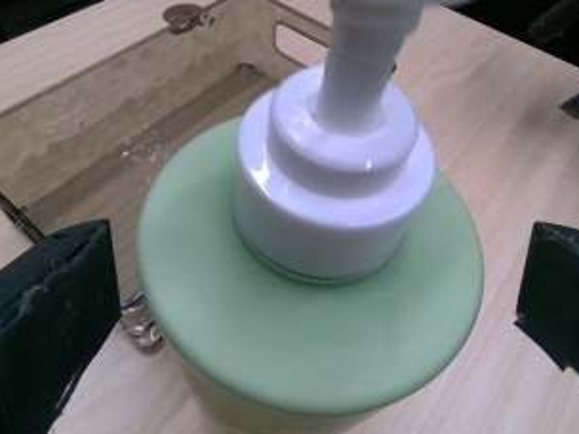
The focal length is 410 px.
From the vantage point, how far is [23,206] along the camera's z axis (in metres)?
0.295

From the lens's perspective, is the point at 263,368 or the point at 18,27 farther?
the point at 18,27

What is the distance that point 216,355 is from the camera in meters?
0.078

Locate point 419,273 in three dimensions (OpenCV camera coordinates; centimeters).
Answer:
(2.8, 1.2, 9.0)

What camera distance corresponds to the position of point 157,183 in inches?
3.86

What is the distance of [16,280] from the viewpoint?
0.064m

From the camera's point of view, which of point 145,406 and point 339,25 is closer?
point 339,25

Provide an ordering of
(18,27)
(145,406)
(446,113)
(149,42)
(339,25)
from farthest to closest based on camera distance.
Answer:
(18,27) → (446,113) → (149,42) → (145,406) → (339,25)

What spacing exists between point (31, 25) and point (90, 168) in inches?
52.93

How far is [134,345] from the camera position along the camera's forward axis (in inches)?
9.92

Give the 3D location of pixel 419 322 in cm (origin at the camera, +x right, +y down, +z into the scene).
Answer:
(2.6, 2.1, 8.5)

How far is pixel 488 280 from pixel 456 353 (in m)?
0.242

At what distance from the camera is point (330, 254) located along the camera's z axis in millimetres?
74

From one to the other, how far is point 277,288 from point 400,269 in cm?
2.7

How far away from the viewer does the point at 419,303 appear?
8.7 centimetres

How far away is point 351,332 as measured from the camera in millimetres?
82

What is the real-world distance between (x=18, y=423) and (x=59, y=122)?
10.53 inches
